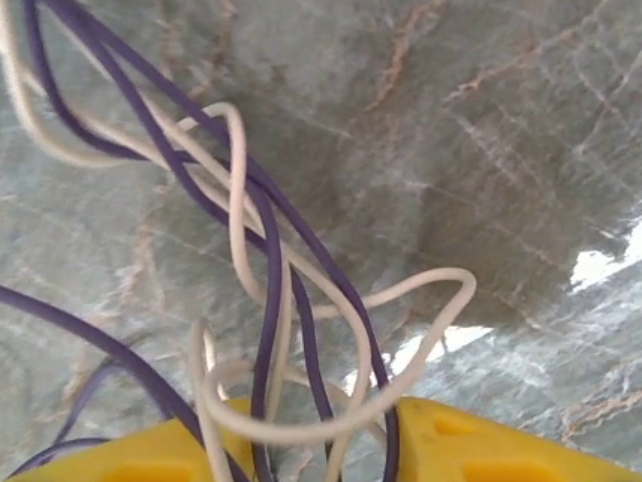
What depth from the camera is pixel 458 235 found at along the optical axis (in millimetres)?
94

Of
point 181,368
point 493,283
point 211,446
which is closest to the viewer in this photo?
point 211,446

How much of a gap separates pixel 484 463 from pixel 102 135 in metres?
0.078

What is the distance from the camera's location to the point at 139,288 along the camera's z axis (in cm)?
11.6

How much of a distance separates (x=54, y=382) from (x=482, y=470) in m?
0.105

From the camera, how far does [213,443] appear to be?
2.84 inches

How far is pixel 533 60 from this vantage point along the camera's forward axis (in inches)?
3.06

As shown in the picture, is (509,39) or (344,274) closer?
(509,39)

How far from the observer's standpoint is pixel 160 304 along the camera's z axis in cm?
11.7

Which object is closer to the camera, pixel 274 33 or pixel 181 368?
pixel 274 33

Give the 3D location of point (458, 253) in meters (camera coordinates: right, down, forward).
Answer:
(0.022, 0.002, 0.095)

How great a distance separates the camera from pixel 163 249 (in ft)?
0.361

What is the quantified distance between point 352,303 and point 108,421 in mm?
77

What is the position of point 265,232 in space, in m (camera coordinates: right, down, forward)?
(-0.008, -0.001, 0.088)

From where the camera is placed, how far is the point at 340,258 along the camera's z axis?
10.1 cm

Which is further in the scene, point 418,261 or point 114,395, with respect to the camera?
point 114,395

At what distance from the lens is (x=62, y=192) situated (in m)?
0.109

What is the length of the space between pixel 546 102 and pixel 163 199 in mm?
65

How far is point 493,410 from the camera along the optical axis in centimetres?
11.0

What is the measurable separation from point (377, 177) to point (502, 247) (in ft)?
0.074

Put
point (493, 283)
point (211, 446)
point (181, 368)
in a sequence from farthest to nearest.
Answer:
point (181, 368), point (493, 283), point (211, 446)

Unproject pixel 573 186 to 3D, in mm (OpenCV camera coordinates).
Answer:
(37, -8, 85)

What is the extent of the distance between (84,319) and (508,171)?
0.298ft
